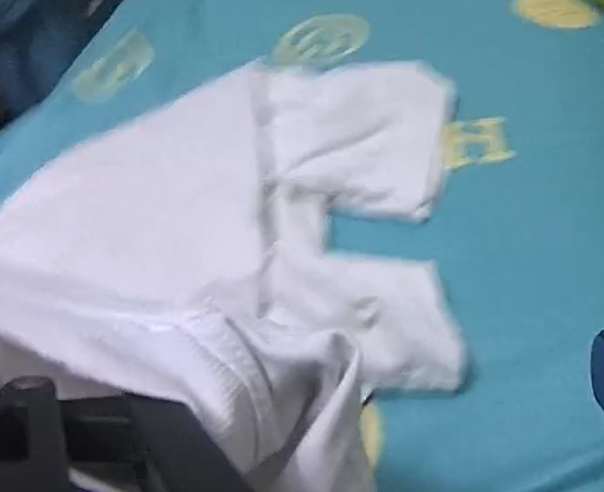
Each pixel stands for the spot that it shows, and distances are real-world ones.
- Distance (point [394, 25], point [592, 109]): 7.7 inches
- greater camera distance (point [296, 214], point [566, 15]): point [566, 15]
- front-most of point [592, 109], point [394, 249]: point [394, 249]
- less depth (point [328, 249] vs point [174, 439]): point [174, 439]
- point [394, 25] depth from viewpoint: 20.5 inches
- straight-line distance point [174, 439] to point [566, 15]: 20.6 inches
